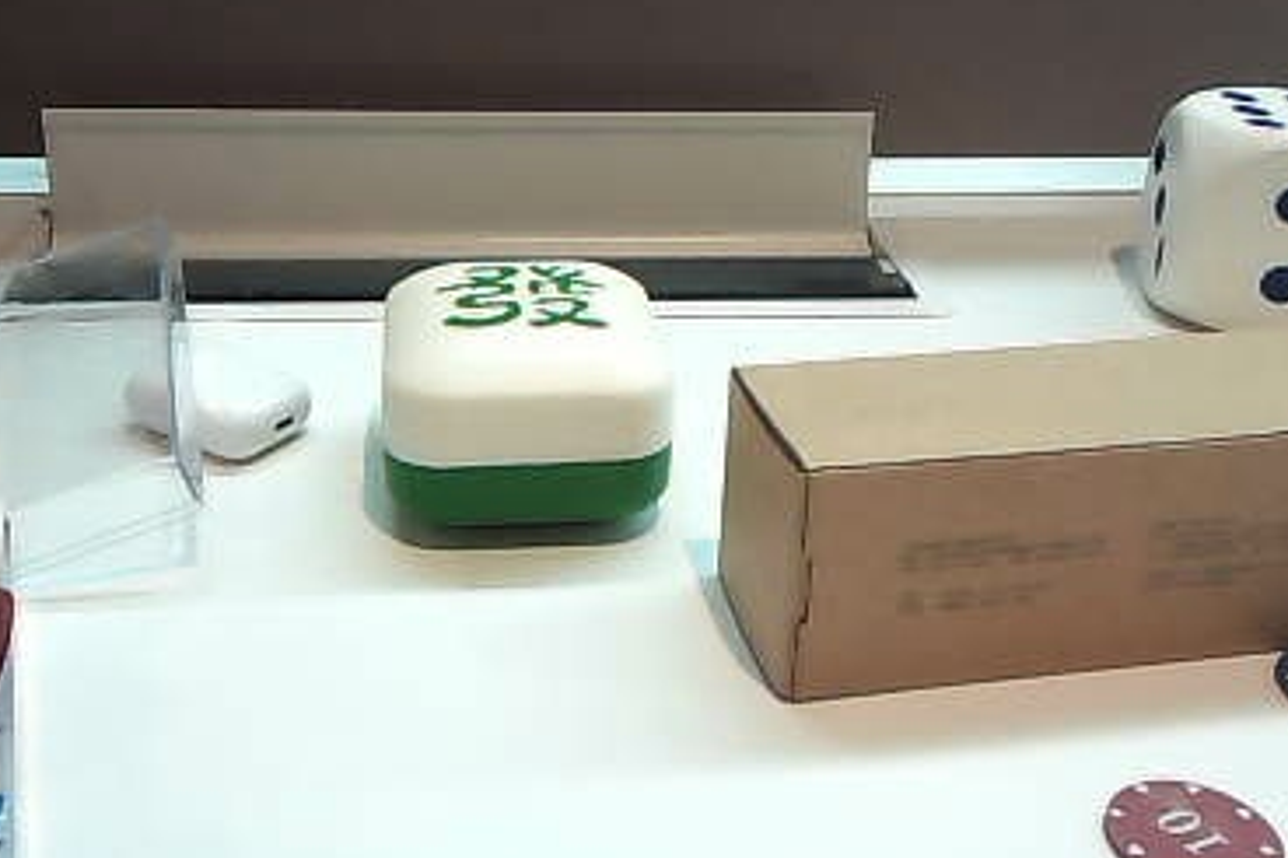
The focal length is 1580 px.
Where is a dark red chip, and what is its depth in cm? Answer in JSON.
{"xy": [1195, 838], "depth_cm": 36.0}
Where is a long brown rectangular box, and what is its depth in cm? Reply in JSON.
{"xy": [946, 520], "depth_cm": 39.3}
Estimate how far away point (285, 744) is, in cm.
38.7
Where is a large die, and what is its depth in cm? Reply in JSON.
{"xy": [1272, 222], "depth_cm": 60.6}
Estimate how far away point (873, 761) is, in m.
0.385
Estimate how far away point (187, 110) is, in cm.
69.5
